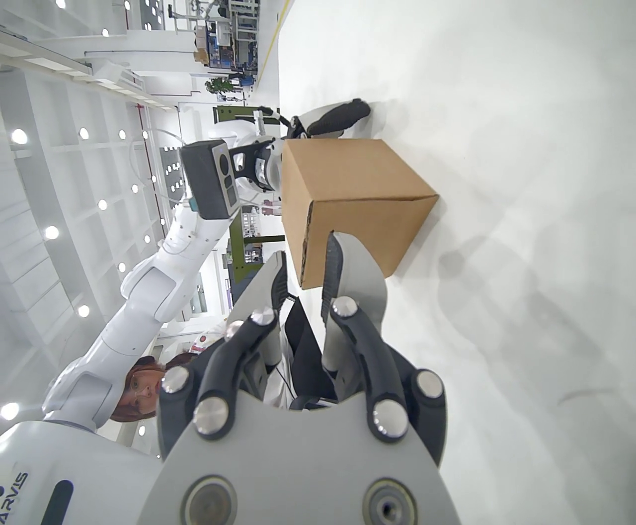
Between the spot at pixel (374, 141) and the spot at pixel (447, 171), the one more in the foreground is the spot at pixel (447, 171).
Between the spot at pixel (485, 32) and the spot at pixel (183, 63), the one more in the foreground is the spot at pixel (485, 32).
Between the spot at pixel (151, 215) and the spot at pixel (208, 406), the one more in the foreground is the spot at pixel (208, 406).
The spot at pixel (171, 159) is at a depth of 6784 millimetres.
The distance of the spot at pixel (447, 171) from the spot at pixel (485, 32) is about 65 millimetres.
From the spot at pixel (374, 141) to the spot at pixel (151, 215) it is 8194 millimetres.
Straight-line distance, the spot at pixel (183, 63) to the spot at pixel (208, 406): 6891 millimetres.
